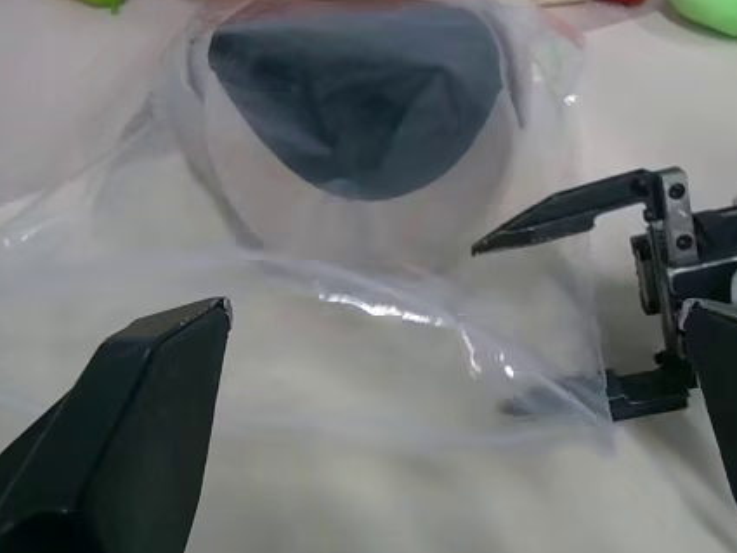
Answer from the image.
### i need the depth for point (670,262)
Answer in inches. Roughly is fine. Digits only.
9

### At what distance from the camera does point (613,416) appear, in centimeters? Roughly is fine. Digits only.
26

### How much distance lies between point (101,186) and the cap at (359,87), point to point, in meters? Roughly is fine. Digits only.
0.14

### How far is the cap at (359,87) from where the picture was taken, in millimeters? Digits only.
342

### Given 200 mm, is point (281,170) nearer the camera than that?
no

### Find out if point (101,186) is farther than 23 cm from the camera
yes

